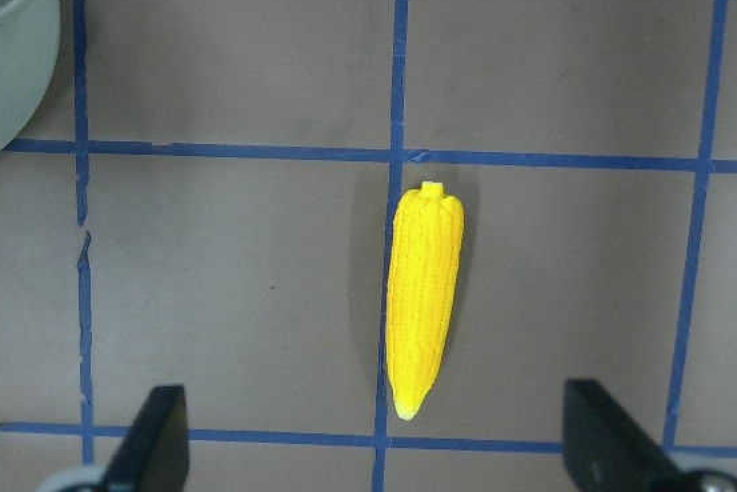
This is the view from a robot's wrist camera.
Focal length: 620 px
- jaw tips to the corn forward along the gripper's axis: 279 millimeters
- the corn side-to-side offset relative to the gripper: 57 millimeters to the right
